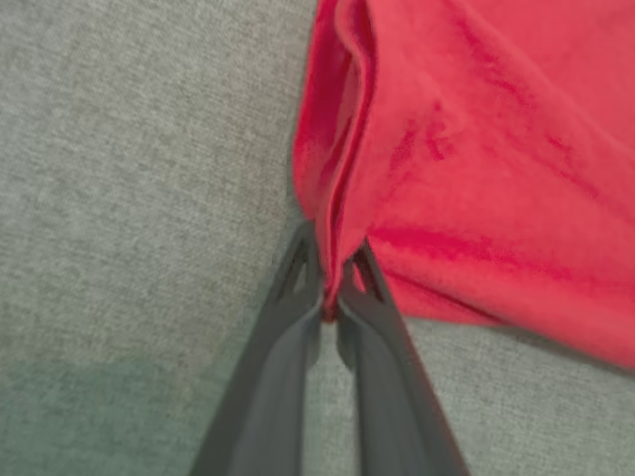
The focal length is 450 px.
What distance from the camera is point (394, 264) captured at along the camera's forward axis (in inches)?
4.60

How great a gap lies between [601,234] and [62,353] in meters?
0.160

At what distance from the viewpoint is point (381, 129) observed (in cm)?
10.6

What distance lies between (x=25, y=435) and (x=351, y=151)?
91 mm

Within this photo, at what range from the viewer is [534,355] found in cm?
13.9

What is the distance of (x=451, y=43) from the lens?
128 millimetres

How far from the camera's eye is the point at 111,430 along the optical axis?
95 mm

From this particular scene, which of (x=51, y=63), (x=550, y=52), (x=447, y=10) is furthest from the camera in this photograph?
(x=550, y=52)

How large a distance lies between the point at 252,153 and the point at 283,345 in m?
0.054

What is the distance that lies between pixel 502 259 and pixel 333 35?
0.082m

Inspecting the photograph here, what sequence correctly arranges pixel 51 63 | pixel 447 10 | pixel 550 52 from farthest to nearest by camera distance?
pixel 550 52
pixel 447 10
pixel 51 63

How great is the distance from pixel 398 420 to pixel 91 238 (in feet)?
0.235

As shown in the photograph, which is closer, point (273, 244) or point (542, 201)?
point (273, 244)

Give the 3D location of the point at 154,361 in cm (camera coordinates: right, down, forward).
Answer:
(-3.6, 2.7, 9.8)

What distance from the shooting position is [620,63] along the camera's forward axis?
0.173 meters

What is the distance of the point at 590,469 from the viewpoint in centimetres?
14.7

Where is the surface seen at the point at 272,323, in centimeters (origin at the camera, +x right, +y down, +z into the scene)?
(-0.8, 1.4, 7.6)

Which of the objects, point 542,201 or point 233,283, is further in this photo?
point 542,201

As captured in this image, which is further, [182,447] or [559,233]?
[559,233]

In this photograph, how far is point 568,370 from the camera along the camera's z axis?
14.4 centimetres

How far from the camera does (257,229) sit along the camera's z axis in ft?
0.351

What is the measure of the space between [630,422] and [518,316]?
6.8cm

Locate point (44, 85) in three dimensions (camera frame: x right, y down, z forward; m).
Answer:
(-0.059, -0.033, 0.092)
